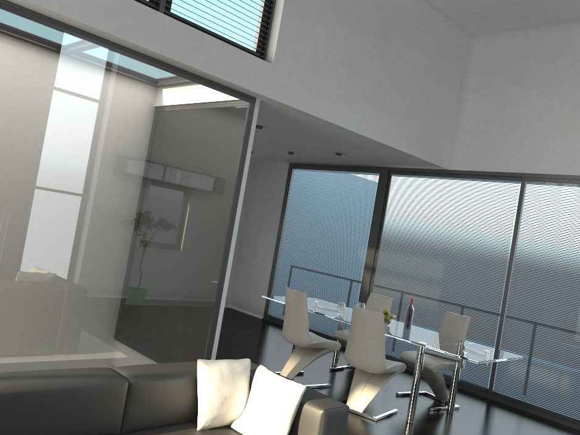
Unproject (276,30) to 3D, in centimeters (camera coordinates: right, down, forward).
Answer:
(-12, -170, 499)

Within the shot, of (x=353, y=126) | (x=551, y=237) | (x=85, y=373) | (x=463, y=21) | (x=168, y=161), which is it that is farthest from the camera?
(x=463, y=21)

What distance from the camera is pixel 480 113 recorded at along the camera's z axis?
710 cm

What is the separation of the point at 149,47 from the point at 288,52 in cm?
146

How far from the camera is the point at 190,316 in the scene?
478cm

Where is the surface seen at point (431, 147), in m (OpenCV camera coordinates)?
(1.78, -0.88, 6.95)

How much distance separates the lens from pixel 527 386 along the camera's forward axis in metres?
6.26

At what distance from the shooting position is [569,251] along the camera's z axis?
242 inches

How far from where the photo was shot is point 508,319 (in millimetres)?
6496

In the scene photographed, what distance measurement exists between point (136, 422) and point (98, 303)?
4.99 ft

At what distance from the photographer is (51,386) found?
2.53 metres

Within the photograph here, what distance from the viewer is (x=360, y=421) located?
4.88 metres

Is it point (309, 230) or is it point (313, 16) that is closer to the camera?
point (313, 16)

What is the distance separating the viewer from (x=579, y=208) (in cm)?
613

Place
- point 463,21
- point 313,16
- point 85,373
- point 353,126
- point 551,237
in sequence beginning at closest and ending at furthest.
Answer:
point 85,373 → point 313,16 → point 353,126 → point 551,237 → point 463,21

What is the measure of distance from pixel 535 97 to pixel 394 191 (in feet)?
7.18

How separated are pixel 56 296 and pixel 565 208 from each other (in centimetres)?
534

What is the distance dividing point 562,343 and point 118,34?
5.43 m

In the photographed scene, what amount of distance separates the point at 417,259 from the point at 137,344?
426 centimetres

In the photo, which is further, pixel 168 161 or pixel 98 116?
pixel 168 161

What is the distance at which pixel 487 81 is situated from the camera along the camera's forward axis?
23.3 ft

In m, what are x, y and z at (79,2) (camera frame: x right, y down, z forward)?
(-1.42, -1.45, 3.68)
